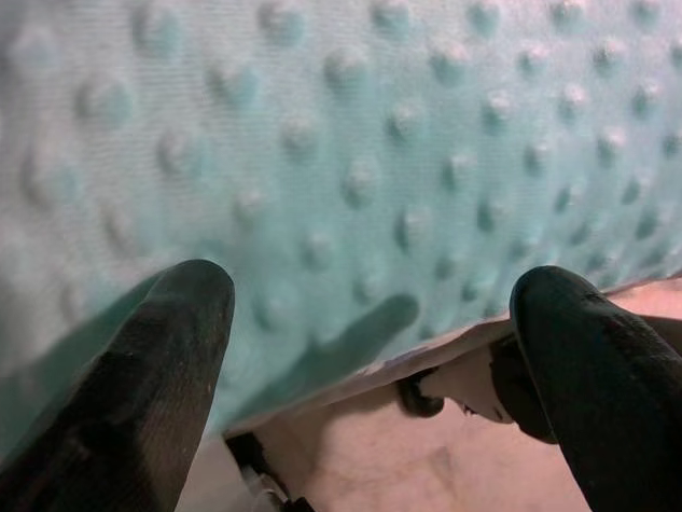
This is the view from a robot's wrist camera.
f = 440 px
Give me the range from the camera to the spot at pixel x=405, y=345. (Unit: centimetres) 13.5 centimetres.
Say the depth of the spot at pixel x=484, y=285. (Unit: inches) 5.2 inches.
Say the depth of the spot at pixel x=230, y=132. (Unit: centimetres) 9.6 centimetres.
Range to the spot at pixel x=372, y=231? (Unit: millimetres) 115 millimetres.
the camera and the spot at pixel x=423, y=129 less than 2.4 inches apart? No.
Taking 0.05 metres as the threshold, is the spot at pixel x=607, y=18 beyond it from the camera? Yes.
